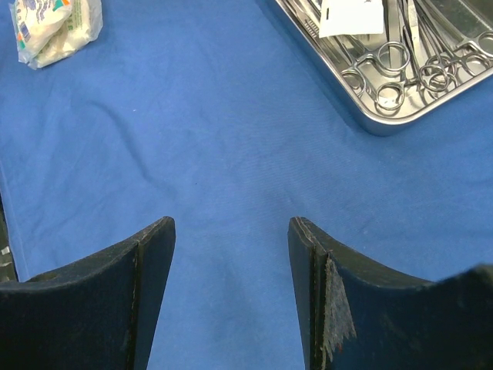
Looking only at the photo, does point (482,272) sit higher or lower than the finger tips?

Lower

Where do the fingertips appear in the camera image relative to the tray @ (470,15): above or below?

Below

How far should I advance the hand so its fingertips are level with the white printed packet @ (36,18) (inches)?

11.4

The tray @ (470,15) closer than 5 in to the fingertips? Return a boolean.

False

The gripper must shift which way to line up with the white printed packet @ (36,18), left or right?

left

